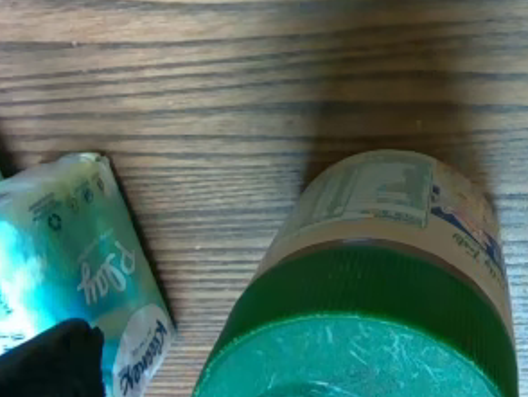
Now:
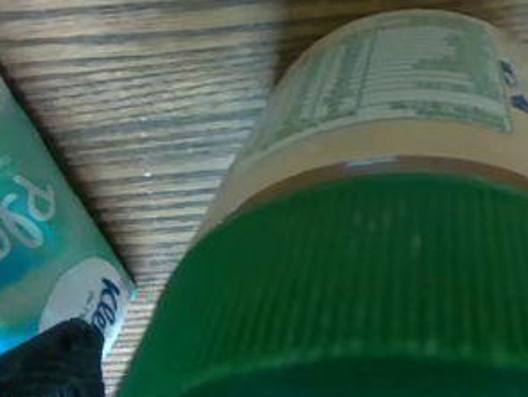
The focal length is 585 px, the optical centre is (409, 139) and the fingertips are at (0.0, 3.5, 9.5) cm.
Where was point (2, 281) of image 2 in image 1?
[102, 310]
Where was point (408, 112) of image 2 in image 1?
[369, 215]
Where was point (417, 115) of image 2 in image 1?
[373, 217]
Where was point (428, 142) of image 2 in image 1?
[375, 231]
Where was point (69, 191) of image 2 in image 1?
[142, 255]
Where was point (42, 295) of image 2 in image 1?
[122, 324]
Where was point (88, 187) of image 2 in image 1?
[155, 254]
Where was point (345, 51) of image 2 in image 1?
[343, 176]
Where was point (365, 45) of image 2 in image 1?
[354, 174]
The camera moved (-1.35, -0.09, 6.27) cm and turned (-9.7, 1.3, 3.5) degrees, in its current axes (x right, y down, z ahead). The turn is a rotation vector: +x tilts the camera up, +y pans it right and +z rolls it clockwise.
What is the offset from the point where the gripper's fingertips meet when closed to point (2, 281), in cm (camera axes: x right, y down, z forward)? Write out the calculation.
Same point in image 1: (102, 310)
Lens distortion: small
Without the rotation = (102, 310) rotated by (9.7, -1.3, -3.5) degrees = (104, 226)
Parallax in x = 104 - 2 = 102 px
Pixels from centre = 104 - 409 = -305 px
Depth = (focal length × move right - pixels from centre × move ahead) / parallax = (585 × (-1.35) - (-305) × 6.27) / 102 = (-789.75 - (-1912.35)) / 102 = 1122.6 / 102 = 11.0 cm
Right of the camera ≈ -7.8 cm
Down from the camera ≈ 2.7 cm
Offset = (right, down, depth) - fingertips = (-7.8, 2.7, 11.0) - (0.0, 3.5, 9.5) = (-7.8, -0.8, 1.5) cm
If I closed now, would that point be between the fingertips? no
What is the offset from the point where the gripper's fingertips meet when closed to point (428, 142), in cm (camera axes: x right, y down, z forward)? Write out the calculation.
Same point in image 1: (375, 231)
Lens distortion: small
Without the rotation = (375, 231) rotated by (9.7, -1.3, -3.5) degrees = (365, 134)
Parallax in x = 365 - 428 = -63 px
Pixels from centre = 365 - 409 = -44 px
Depth = (focal length × move right - pixels from centre × move ahead) / parallax = (585 × (-1.35) - (-44) × 6.27) / (-63) = (-789.75 - (-275.88)) / (-63) = -513.87 / (-63) = 8.2 cm
Right of the camera = (x - centre x) × depth / focal length = (428 - 409) × 8.2 / 585 = 0.3 cm
Down from the camera = (y - centre y) × depth / focal length = (142 - 139) × 8.2 / 585 = 0.0 cm
Offset = (right, down, depth) - fingertips = (0.3, 0.0, 8.2) - (0.0, 3.5, 9.5) = (0.3, -3.5, -1.3) cm
If I closed now, would that point be between the fingertips? no
